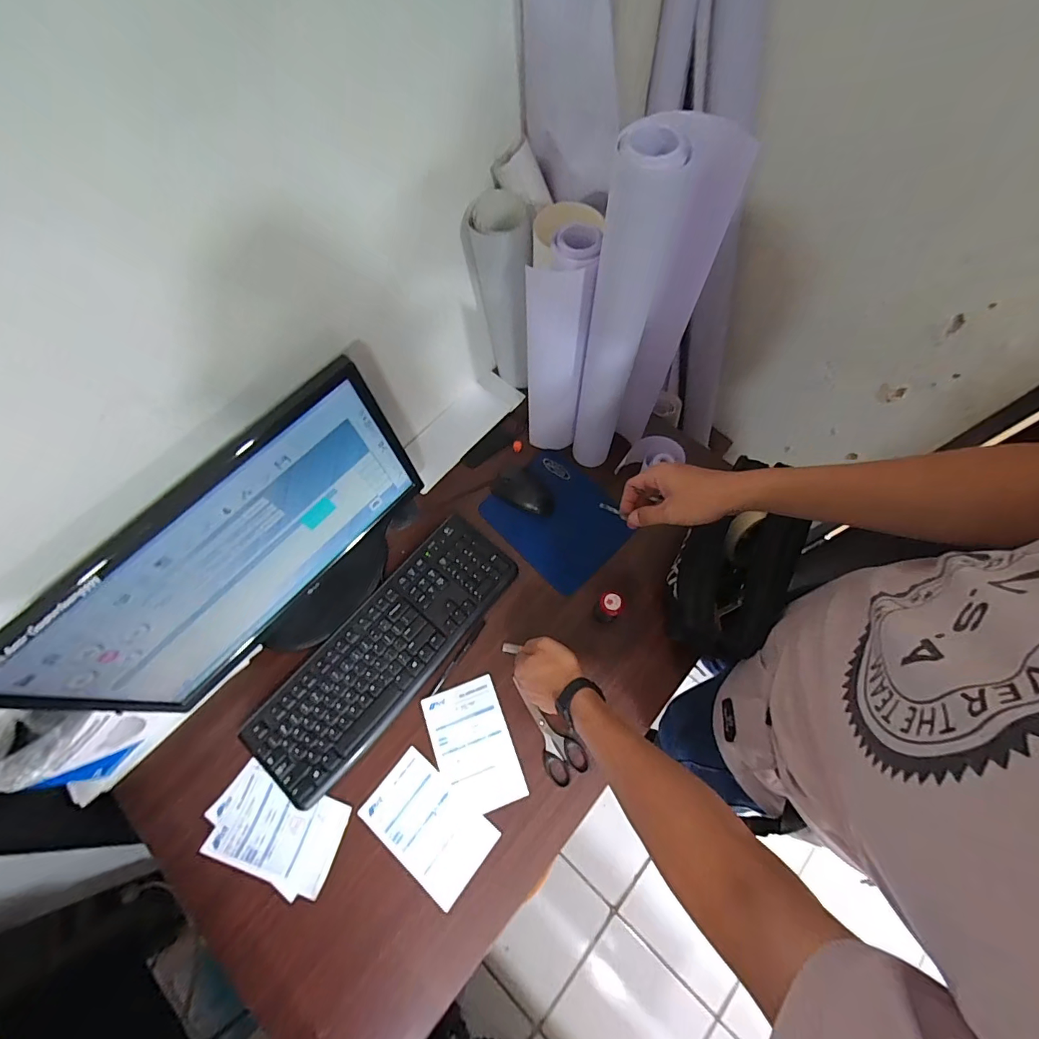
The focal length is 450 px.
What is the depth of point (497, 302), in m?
0.675
